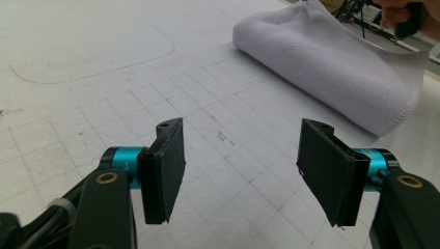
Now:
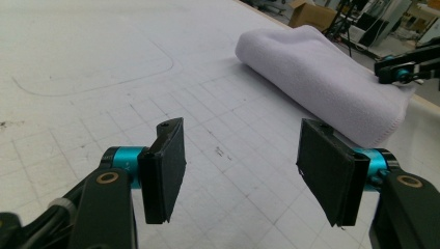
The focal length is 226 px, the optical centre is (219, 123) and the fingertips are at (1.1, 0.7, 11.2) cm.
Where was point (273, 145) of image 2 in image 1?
[279, 129]
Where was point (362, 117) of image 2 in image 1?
[369, 106]
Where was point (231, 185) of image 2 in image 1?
[234, 170]
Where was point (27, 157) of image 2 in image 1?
[24, 145]
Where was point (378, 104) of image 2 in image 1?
[385, 92]
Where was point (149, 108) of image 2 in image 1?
[149, 93]
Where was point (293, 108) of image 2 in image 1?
[298, 92]
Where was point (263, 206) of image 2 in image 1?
[267, 192]
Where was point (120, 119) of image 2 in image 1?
[119, 106]
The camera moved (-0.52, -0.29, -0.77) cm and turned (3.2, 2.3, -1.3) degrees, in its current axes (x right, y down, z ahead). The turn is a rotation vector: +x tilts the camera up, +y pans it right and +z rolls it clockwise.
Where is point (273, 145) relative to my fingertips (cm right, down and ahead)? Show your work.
Match in image 1: (279, 129)
Lens distortion: small
Corrected for the turn = (279, 129) rotated by (-3.2, -2.3, 1.3) degrees = (269, 143)
Shift in x = 269 - 273 = -4 px, too small to triangulate
Estimated depth ≈ 19.8 cm
Right of the camera = (x - centre x) · depth / focal length = (273 - 219) · 19.8 / 226 = 4.7 cm
Down from the camera = (y - centre y) · depth / focal length = (145 - 123) · 19.8 / 226 = 1.9 cm
Offset = (right, down, depth) - fingertips = (4.7, 1.9, 19.8) - (1.1, 0.7, 11.2) = (3.6, 1.2, 8.6) cm
Between the fingers? no
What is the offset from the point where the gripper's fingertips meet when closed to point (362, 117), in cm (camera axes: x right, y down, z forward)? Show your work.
Match in image 1: (369, 106)
Lens distortion: small
Corrected for the turn = (369, 106) rotated by (-3.2, -2.3, 1.3) degrees = (356, 122)
Shift in x = 356 - 362 = -6 px, too small to triangulate
Estimated depth ≈ 20.6 cm
Right of the camera ≈ 13.2 cm
Down from the camera ≈ -0.5 cm
Offset = (right, down, depth) - fingertips = (13.2, -0.5, 20.6) - (1.1, 0.7, 11.2) = (12.1, -1.2, 9.4) cm
Between the fingers? no
